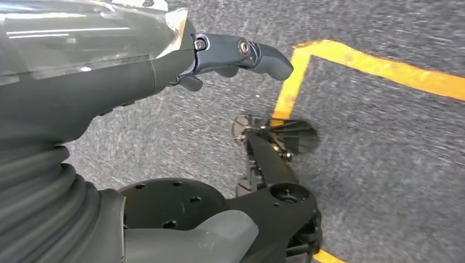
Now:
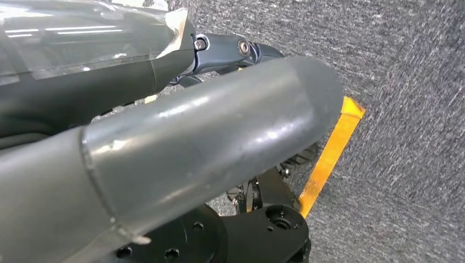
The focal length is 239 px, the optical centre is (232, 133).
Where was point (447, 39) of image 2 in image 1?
out of view
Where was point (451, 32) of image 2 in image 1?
out of view
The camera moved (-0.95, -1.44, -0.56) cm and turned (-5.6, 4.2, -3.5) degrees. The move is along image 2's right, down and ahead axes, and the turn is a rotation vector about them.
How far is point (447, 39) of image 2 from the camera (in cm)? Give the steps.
Same point in image 1: out of view, so can't triangulate
Depth by eye ≈ 6.5 cm
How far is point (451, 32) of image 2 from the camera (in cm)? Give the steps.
Same point in image 1: out of view, so can't triangulate
Depth by eye ≈ 6.4 cm
